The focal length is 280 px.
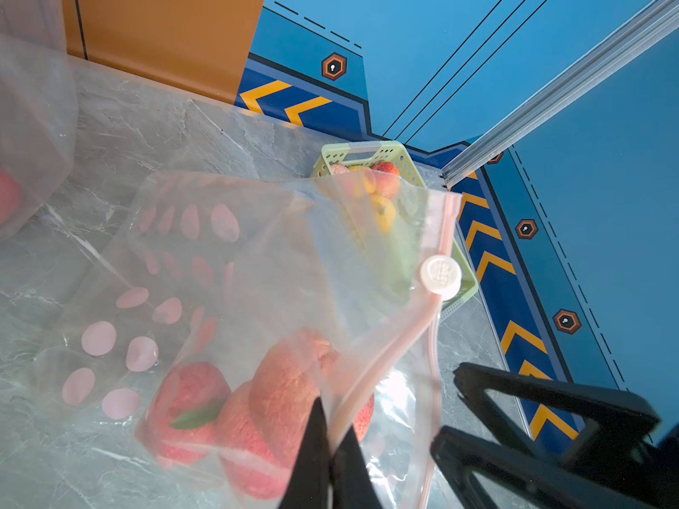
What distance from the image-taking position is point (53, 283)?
0.272 metres

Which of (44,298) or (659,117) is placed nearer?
(44,298)

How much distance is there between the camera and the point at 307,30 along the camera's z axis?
415 millimetres

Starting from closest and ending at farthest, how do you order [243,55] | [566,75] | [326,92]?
[243,55]
[326,92]
[566,75]

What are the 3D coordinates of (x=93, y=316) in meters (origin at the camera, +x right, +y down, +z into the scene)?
(-0.246, 0.058, 0.280)

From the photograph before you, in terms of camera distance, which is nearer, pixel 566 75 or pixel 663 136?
pixel 663 136

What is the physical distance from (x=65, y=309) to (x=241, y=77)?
15.23 inches

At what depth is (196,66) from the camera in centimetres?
42.9

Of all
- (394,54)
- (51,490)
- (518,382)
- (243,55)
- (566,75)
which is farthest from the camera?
(566,75)

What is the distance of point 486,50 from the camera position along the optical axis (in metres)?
0.506

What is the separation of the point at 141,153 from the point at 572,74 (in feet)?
2.558

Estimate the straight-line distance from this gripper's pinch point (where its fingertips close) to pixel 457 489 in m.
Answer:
0.065

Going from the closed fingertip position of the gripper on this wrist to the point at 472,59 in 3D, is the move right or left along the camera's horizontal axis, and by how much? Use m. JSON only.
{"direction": "right", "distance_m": 0.242}

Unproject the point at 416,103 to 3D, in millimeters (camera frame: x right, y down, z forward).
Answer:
(157, -291, 585)

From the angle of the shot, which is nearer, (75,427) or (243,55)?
(75,427)

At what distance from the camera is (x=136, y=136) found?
1.201 feet

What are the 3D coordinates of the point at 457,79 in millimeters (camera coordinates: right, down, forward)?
(226, -316, 549)

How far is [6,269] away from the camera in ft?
0.846

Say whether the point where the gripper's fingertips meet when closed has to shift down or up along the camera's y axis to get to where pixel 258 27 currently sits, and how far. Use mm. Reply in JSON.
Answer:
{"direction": "up", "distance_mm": 351}

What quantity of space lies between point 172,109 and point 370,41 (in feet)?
1.047

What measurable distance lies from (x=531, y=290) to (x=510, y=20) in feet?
1.621

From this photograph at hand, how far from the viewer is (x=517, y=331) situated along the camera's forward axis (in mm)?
668

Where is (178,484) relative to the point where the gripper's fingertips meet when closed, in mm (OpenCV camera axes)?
(-148, 152, 169)

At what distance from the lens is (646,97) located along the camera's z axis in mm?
513

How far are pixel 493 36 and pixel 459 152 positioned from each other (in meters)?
0.301

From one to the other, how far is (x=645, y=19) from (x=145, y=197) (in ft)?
2.741

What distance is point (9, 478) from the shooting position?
8.65 inches
